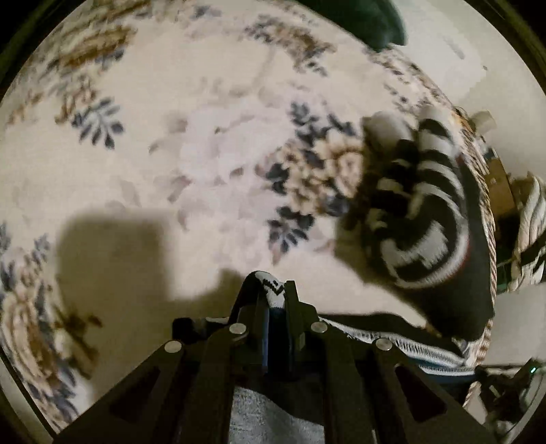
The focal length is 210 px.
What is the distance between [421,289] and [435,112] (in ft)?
0.67

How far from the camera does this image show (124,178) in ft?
0.42

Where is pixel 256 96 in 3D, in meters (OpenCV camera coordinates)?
(-0.020, -0.142, 0.187)

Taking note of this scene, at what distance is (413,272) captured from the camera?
13.0cm

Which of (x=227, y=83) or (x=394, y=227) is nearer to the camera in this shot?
(x=394, y=227)

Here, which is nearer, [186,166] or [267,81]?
[186,166]

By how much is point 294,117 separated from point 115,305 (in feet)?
0.77

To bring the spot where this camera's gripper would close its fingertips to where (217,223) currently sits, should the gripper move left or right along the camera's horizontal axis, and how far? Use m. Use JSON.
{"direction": "left", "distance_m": 0.041}

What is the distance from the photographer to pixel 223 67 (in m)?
0.19

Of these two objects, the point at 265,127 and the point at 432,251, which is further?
the point at 265,127

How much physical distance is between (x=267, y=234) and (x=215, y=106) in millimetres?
133

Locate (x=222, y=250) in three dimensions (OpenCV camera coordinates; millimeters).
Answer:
(-37, 14, 142)

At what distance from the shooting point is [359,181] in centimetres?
19.8

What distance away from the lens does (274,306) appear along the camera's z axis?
10.2cm

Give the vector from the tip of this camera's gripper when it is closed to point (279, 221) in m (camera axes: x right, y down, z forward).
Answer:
(0.004, -0.041, 0.029)

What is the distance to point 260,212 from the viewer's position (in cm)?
15.7

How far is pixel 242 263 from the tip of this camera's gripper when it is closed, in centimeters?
2.9

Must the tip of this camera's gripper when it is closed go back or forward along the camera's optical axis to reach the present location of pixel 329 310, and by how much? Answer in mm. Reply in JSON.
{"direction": "forward", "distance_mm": 25}

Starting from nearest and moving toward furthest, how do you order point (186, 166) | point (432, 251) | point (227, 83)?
point (432, 251)
point (186, 166)
point (227, 83)

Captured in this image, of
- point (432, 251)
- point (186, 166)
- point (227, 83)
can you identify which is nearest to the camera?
point (432, 251)

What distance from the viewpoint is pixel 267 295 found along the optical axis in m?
0.11

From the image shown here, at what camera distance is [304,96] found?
0.21 m

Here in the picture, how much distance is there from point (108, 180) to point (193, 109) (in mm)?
101

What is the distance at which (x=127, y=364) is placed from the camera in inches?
3.79

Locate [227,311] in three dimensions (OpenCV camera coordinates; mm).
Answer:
(-33, 56, 132)

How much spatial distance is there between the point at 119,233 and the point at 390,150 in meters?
0.27

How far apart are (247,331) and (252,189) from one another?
0.361ft
